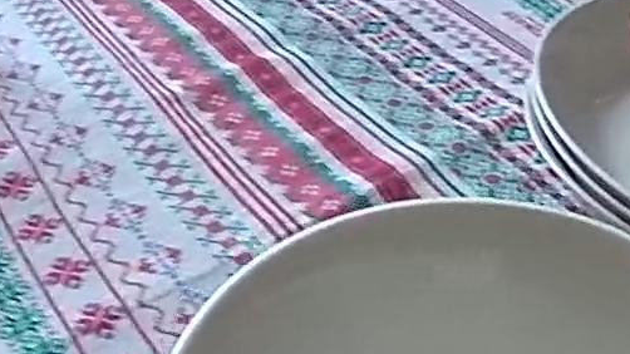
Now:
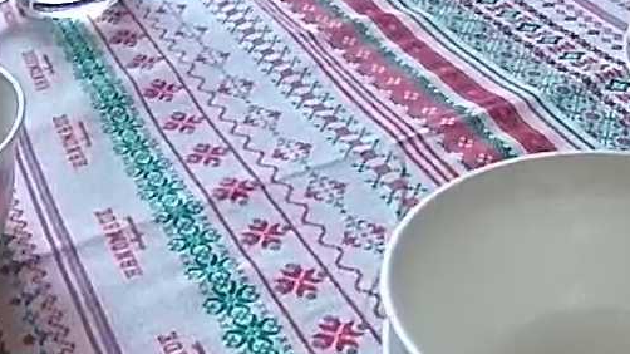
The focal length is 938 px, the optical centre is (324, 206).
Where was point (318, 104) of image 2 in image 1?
[186, 192]
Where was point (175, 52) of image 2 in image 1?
[28, 132]
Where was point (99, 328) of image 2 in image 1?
out of view
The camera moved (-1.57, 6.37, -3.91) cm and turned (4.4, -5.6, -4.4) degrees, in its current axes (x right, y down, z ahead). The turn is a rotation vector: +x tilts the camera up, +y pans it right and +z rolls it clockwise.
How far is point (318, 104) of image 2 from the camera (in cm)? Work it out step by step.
In image 1: (186, 192)
Lens distortion: small
With the camera's turn undone = (186, 192) rotated by (-4.4, 5.6, 4.4) degrees = (277, 257)
Parallax in y = 257 - 104 = 153 px
Pixels from centre = 257 - 206 = 51 px
Depth = (focal length * move down - pixels from centre * move ahead) / parallax = (938 * 6.37 - 51 * (-3.91)) / 153 = (5975.06 - (-199.41)) / 153 = 6174.47 / 153 = 40.4 cm
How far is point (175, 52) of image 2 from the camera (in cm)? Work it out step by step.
In image 1: (28, 132)
Lens distortion: too large to triangulate
Depth: about 44.2 cm
